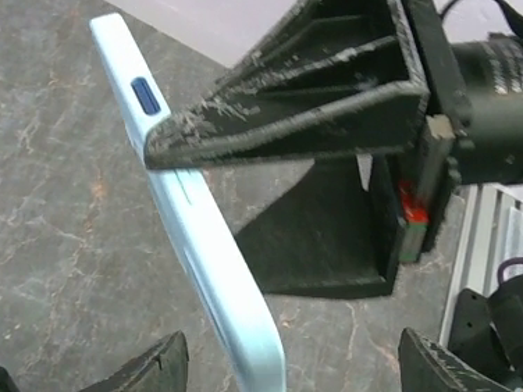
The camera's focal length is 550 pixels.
the phone at x=200, y=237 left/right of gripper: left
the phone at x=200, y=237 forward distance from tips along the gripper's axis: 21mm
